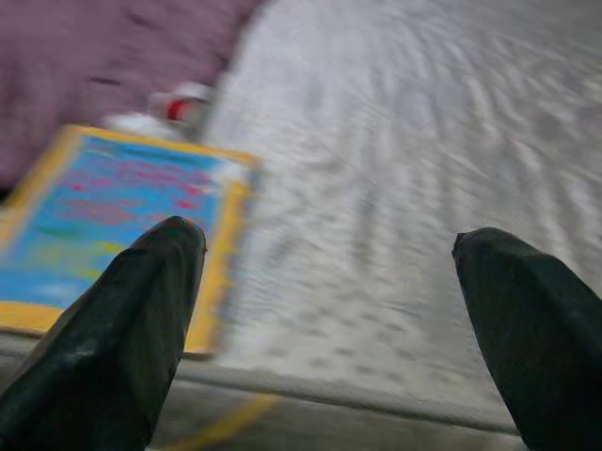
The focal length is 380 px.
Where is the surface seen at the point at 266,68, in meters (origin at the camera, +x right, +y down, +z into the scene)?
(-0.045, -0.203, 0.508)

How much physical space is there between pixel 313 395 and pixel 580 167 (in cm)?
38.3

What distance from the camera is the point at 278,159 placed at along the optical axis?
0.379m

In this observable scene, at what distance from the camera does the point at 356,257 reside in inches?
11.85

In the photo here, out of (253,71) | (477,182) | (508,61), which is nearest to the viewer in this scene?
(477,182)

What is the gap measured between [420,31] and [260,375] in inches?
25.02

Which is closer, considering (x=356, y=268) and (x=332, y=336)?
(x=332, y=336)

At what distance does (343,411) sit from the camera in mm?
224

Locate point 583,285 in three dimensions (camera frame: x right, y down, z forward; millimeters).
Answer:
(50, 11, 68)

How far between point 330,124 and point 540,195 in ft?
0.735

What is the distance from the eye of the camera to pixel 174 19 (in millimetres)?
516

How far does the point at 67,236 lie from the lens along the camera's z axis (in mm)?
272

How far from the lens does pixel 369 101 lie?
0.472 metres

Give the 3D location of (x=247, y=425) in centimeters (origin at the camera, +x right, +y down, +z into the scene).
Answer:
(-3.1, 12.1, 22.7)

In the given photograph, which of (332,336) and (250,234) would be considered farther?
(250,234)

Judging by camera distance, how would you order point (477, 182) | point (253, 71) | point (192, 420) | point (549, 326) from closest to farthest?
point (549, 326) < point (192, 420) < point (477, 182) < point (253, 71)

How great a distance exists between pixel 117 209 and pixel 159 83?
16.3 centimetres

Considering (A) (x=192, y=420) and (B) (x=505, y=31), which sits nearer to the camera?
(A) (x=192, y=420)

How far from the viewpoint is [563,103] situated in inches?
20.28

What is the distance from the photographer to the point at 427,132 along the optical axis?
17.06 inches

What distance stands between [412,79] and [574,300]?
1.691 ft

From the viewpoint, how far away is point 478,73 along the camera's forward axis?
1.823ft

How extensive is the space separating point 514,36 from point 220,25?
520 millimetres
